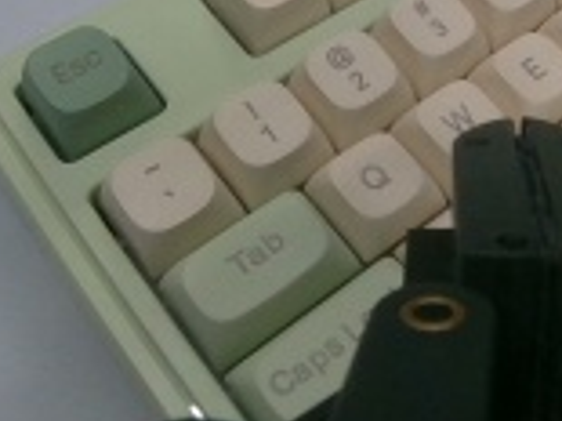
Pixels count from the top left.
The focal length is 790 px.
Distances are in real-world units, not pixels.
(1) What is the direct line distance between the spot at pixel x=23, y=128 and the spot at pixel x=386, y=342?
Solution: 9.7 centimeters
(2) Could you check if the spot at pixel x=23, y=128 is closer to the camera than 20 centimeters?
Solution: yep
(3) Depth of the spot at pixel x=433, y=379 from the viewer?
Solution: 6.2 centimeters
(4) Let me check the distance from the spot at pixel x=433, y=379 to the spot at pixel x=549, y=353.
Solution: 1.9 centimeters
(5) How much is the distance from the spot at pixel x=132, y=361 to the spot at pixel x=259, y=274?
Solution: 2.3 centimeters
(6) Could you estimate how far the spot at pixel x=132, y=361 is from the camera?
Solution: 12.7 centimeters
